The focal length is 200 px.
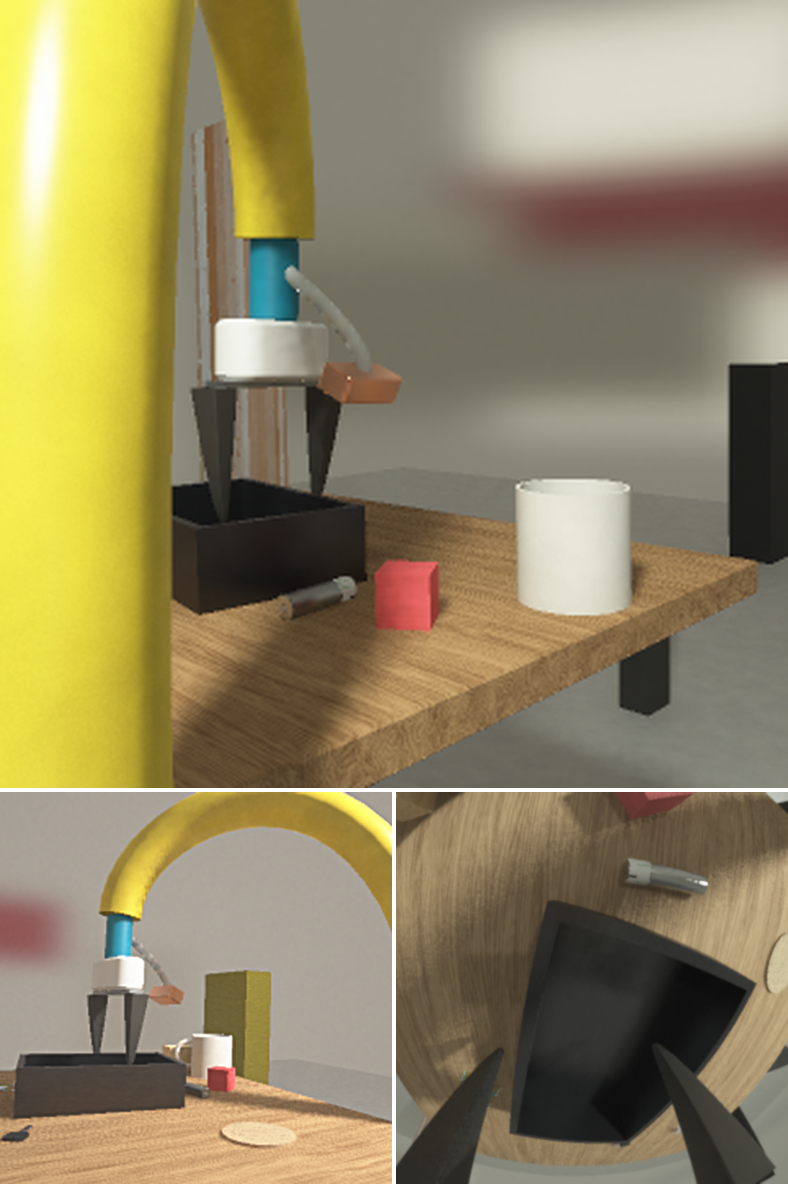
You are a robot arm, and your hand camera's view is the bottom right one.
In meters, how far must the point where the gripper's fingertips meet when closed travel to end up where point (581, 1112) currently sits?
0.141

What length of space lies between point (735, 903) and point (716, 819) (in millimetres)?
84

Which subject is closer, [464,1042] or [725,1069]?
[464,1042]

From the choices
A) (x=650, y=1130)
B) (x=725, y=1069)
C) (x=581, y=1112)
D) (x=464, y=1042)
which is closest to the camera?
(x=464, y=1042)

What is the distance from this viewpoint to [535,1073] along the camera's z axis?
20.6 centimetres

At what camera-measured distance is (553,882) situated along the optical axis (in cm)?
13.1

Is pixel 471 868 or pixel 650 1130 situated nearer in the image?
pixel 471 868

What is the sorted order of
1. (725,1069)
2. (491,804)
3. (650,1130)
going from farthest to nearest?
(650,1130), (725,1069), (491,804)

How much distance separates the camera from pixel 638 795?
0.084 m

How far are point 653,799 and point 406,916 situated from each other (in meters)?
0.219

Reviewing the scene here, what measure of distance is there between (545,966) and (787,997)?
1.190 ft

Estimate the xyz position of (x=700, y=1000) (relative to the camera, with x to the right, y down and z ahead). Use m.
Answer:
(0.098, 0.011, 0.162)

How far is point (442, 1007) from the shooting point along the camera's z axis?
16.3cm

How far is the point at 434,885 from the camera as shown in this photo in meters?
0.114

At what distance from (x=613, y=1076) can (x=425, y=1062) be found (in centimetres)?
25.7

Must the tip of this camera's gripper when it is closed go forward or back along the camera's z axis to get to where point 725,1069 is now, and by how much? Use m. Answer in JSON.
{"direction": "forward", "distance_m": 0.122}

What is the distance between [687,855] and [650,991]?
125 millimetres

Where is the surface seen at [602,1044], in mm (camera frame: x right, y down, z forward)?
(11, 57, 196)

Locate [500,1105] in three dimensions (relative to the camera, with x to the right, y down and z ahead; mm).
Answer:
(-133, 177, 240)

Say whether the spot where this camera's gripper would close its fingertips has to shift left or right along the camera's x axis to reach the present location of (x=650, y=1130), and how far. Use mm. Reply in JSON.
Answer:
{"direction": "right", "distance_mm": 133}

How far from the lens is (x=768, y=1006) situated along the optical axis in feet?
0.699

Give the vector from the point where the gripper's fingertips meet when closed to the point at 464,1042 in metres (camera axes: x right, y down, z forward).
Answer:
(-0.131, 0.017, 0.047)

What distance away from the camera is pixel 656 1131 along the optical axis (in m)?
0.328

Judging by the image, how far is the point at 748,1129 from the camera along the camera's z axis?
1338mm

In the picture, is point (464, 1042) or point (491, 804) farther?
point (464, 1042)

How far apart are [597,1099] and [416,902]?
305mm

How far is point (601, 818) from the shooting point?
0.366ft
